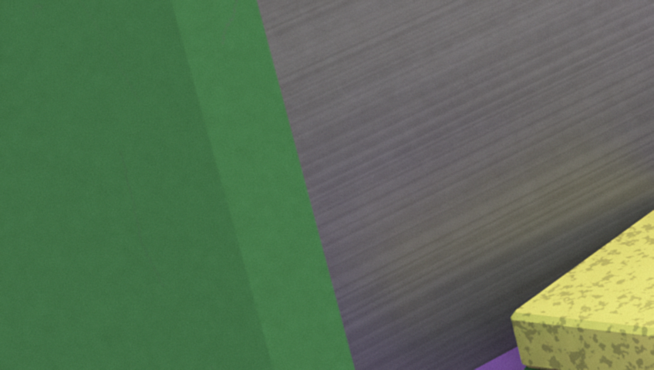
Of the pair the surface at <170, 273> and the surface at <377, 35>, the one farther out is the surface at <377, 35>.
The depth of the surface at <607, 109> is 0.924 m.
The distance from the camera to the surface at <382, 69> is 0.867 m.
In this image, the depth of the surface at <384, 246> is roughly 0.878 m.
The surface at <415, 153> appears at a camera distance of 0.880 m.
